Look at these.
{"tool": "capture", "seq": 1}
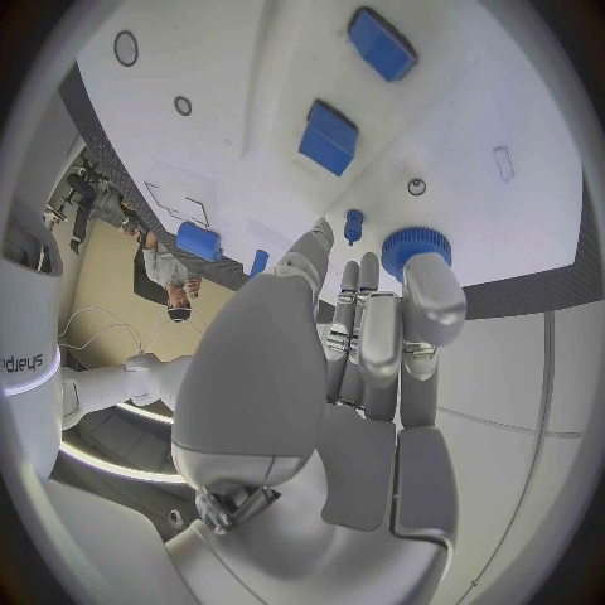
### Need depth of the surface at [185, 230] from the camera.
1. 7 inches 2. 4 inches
1. 7 inches

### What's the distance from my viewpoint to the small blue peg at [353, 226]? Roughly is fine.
4 inches

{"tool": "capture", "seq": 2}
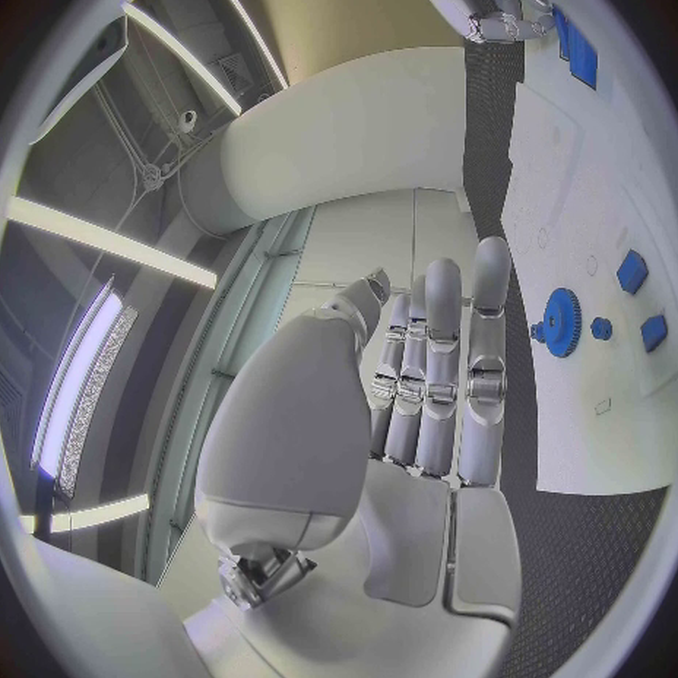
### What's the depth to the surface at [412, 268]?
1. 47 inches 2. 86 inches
1. 47 inches

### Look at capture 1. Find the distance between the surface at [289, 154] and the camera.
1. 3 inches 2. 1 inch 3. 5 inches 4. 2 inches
1. 3 inches

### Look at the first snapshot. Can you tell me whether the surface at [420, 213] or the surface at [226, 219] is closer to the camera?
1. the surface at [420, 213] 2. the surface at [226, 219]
1. the surface at [420, 213]

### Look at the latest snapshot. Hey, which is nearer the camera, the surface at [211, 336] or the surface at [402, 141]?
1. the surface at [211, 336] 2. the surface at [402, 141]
2. the surface at [402, 141]

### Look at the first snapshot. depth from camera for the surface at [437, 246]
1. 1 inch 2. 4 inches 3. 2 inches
2. 4 inches

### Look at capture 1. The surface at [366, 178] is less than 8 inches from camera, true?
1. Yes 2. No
1. Yes

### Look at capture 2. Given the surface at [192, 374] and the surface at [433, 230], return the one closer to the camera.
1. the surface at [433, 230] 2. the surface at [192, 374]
1. the surface at [433, 230]

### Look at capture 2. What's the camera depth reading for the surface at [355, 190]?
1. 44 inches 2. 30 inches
1. 44 inches

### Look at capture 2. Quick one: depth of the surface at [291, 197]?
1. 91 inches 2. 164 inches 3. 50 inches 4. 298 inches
3. 50 inches

